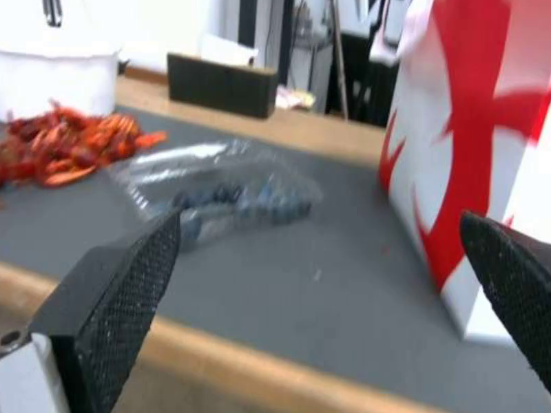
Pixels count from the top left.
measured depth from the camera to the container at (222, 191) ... 15.7 inches
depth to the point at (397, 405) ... 8.7 inches
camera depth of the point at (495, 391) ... 9.3 inches
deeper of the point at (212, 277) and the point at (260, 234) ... the point at (260, 234)
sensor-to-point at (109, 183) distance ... 16.3 inches
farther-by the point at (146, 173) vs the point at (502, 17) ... 7.2 inches
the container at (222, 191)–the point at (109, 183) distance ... 5.5 inches
